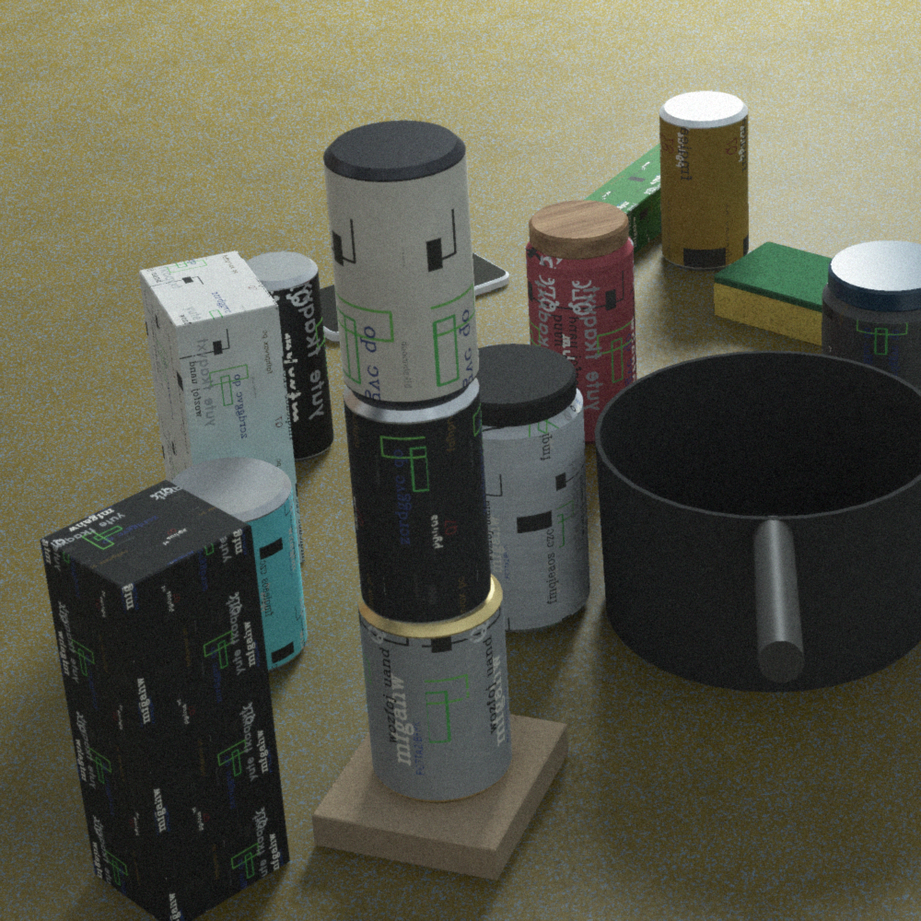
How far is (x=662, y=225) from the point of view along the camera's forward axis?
1.880 m

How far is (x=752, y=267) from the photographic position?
1797 millimetres

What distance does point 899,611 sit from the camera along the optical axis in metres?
1.392

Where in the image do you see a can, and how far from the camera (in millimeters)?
(402, 262), 1133 millimeters

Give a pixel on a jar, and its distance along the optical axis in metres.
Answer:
(584, 297), 1.590 metres

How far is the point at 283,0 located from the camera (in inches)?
97.70

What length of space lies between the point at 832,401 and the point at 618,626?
197 mm

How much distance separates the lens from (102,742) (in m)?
1.217

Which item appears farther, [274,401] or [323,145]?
[323,145]

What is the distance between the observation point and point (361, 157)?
44.43 inches

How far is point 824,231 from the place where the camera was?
1925mm

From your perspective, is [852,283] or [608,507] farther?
[852,283]

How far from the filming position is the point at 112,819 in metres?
1.241

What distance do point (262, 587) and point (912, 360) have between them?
43.8 centimetres

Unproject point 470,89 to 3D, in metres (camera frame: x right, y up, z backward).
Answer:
(0.009, 0.335, -2.235)

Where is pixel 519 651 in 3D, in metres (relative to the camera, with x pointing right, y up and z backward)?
(0.035, -0.111, -1.440)

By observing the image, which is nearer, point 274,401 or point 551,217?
point 274,401

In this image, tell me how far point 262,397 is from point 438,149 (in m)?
0.377

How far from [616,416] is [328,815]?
321 millimetres
